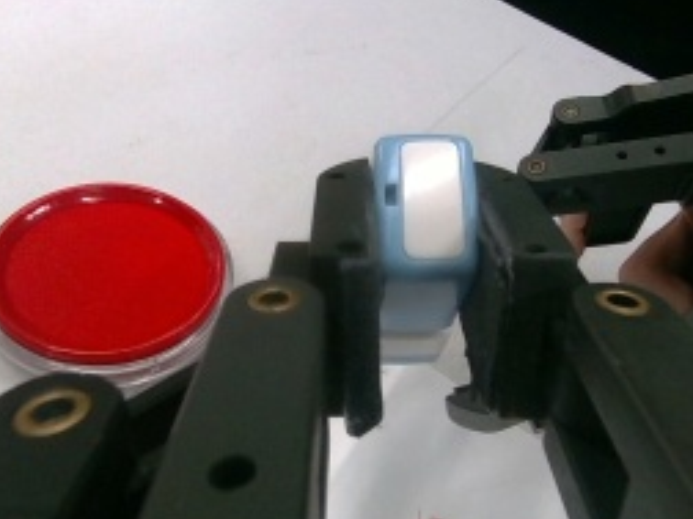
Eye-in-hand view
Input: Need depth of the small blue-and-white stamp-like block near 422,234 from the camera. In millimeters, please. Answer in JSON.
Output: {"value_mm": 96}
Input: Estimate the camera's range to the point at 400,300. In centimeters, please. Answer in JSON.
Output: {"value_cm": 10.1}
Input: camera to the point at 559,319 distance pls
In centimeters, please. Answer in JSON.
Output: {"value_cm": 8.3}
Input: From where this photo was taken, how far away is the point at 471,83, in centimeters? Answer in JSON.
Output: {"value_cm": 36.9}
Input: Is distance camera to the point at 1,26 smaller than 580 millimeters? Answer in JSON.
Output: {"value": true}
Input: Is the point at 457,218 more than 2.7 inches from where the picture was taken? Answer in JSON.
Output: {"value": true}
